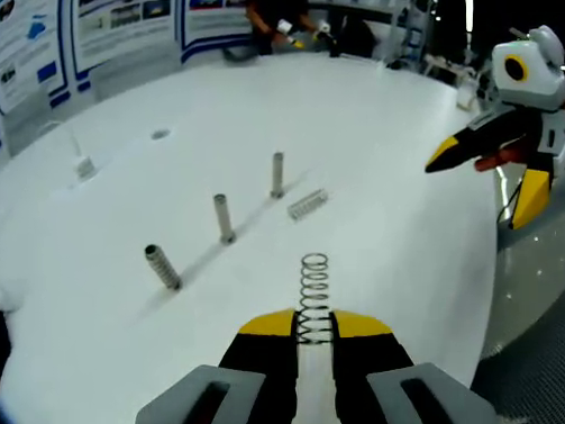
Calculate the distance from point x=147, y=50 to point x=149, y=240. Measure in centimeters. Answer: 93.6 centimeters.
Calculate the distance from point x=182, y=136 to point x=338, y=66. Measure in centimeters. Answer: 91.7 centimeters.
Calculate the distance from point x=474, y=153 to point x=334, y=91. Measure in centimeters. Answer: 55.8 centimeters.
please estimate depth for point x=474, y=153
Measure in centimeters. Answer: 17.6 centimeters.
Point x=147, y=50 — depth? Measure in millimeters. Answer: 706 millimeters.
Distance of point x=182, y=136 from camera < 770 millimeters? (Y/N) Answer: Y.
